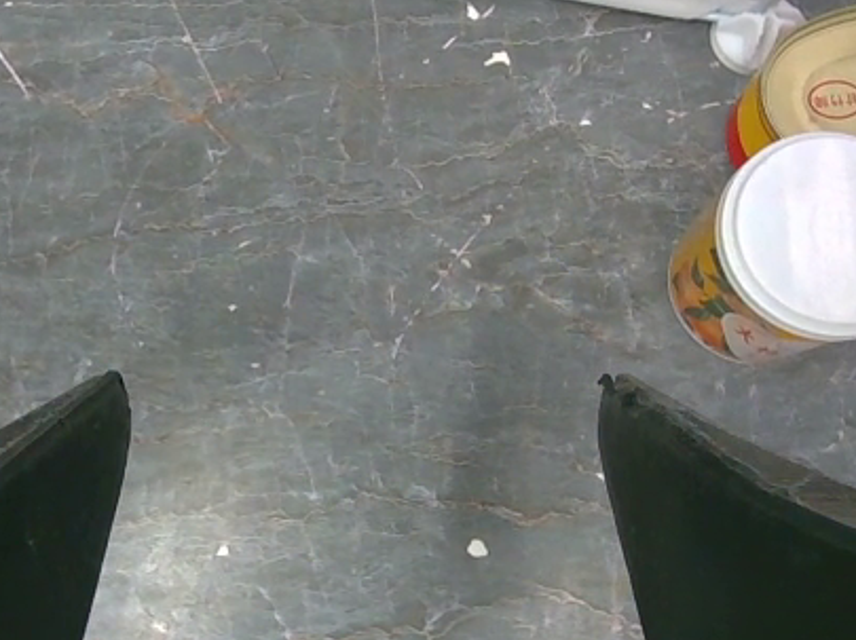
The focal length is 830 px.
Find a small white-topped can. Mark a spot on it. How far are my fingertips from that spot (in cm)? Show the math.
Where the fingertips would meet: pixel (359, 404), depth ≈ 14.9 cm
Small white-topped can: pixel (819, 246), depth ≈ 25.2 cm
Forward = object depth - fingertip depth = 25.2 - 14.9 = 10.3 cm
Right of the fingertips ≈ 14.0 cm
Down from the fingertips ≈ -3.7 cm
Straight-line distance = √(forward² + right² + down²) = √(10.3² + 14.0² + (-3.7)²) = 17.8 cm
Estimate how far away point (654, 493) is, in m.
0.12
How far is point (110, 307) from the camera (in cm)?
34.5
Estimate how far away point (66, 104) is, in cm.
36.7
